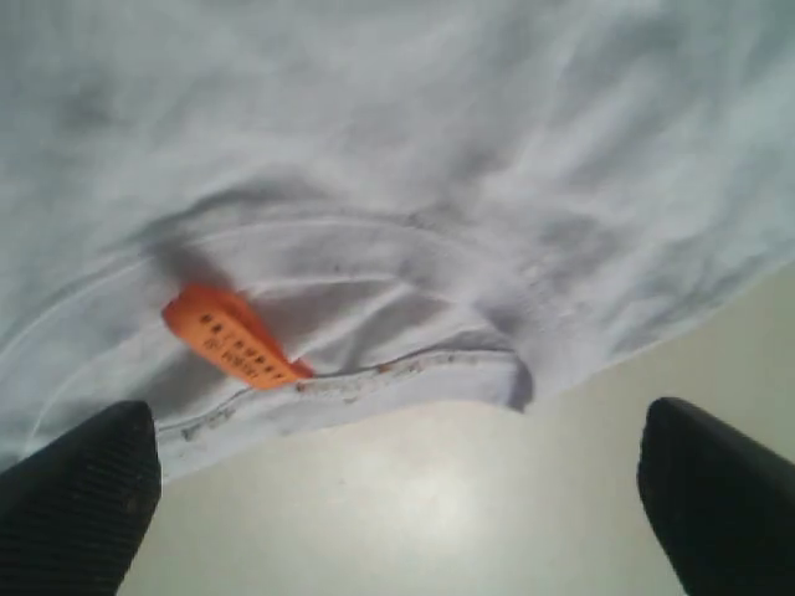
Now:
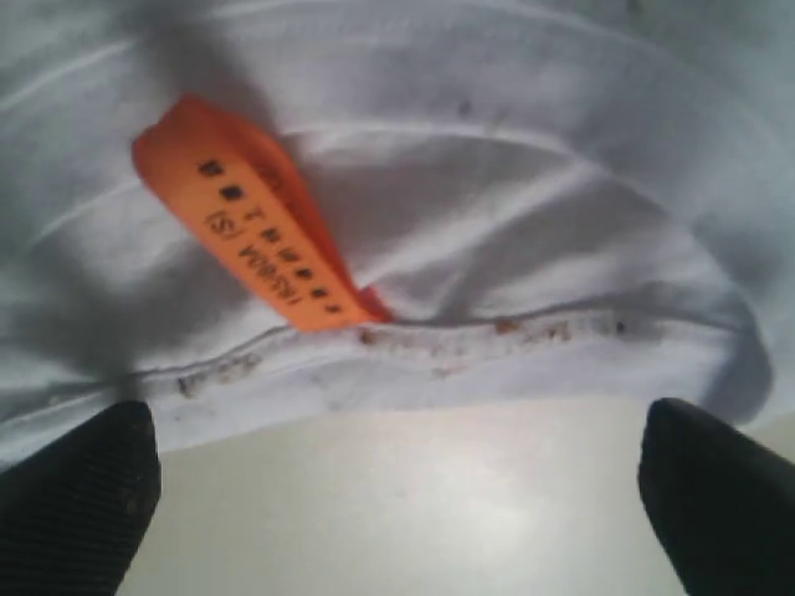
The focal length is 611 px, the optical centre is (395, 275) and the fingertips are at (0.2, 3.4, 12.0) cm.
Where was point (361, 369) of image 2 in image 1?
[298, 407]
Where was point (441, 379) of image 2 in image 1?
[349, 404]
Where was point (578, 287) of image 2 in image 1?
[420, 341]
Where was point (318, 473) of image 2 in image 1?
[282, 478]
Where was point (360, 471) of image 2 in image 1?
[311, 471]
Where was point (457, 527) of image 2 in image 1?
[383, 499]
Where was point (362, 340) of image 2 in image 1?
[296, 390]
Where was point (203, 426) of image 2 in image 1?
[198, 458]
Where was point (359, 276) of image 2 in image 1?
[291, 355]
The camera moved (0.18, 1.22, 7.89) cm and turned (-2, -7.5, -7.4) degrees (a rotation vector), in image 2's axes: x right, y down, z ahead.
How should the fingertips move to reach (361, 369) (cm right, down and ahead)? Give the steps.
In image 1: (298, 407)
Lens distortion: small
Corrected for the turn = (298, 407) rotated by (2, 7.5, 7.4) degrees = (364, 375)
Shift in y = 375 − 369 = 6 px, too small to triangulate
Depth by eye ≈ 12.5 cm
Right of the camera = (x − centre x) × depth ÷ focal length = (361 − 395) × 12.5 ÷ 611 = -0.7 cm
Down from the camera = (y − centre y) × depth ÷ focal length = (369 − 275) × 12.5 ÷ 611 = 1.9 cm
Offset = (right, down, depth) − fingertips = (-0.7, 1.9, 12.5) − (0.2, 3.4, 12.0) = (-0.9, -1.5, 0.5) cm
Between the fingers? maybe
